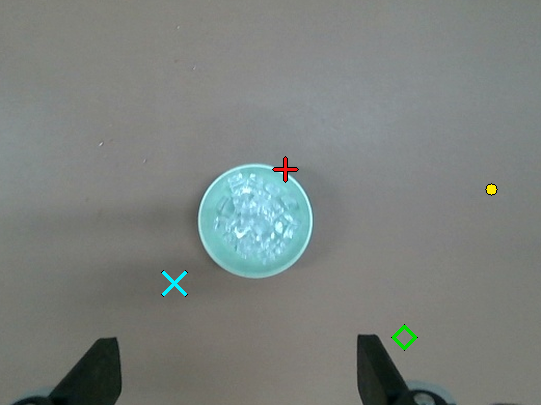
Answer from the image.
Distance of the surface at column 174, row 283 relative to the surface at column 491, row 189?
About 43.1 centimetres.
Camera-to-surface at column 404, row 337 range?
About 54.1 centimetres.
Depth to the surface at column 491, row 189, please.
About 51.9 centimetres.
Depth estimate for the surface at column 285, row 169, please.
About 51.5 centimetres.
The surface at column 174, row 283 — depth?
About 53.2 centimetres.
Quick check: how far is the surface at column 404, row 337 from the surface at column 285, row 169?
About 27.7 centimetres.
